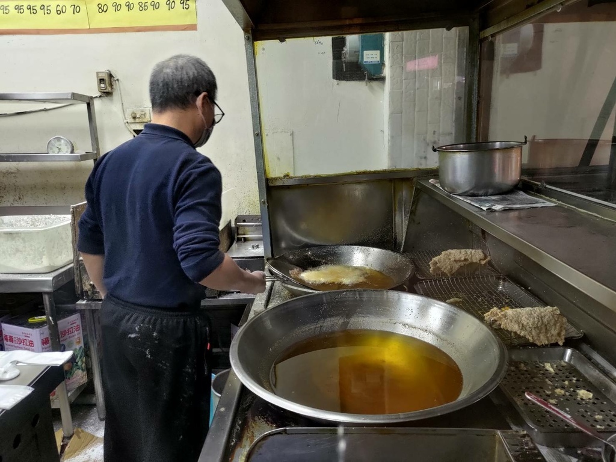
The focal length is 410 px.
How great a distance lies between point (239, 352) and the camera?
910 millimetres

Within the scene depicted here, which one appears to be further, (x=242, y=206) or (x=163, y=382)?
(x=242, y=206)

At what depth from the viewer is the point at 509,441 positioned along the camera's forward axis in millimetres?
677

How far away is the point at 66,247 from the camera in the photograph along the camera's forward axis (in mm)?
2332

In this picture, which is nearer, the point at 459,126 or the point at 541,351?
the point at 541,351

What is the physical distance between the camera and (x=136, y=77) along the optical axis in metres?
2.73

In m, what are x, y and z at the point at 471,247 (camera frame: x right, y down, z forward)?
(0.73, 0.07, 1.84)

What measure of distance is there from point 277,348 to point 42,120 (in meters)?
2.67

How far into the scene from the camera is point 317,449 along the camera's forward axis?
0.69 meters

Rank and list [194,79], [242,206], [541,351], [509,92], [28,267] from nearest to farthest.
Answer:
1. [541,351]
2. [194,79]
3. [509,92]
4. [28,267]
5. [242,206]

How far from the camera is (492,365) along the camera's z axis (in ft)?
2.76

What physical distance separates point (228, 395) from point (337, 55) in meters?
1.63

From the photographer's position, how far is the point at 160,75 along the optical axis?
1.39m

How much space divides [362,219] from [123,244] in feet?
3.58

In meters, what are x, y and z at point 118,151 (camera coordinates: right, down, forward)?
(-0.65, -0.27, 1.41)

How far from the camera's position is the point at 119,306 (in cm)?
146

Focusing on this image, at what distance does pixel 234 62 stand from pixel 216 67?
0.12 m

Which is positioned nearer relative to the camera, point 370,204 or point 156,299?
point 156,299

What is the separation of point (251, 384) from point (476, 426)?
1.44 ft

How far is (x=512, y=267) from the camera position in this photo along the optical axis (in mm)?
1470

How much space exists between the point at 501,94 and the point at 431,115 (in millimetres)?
301

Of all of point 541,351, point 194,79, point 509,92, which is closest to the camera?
point 541,351

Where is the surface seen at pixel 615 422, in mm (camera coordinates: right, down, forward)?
(584, 364, 785)
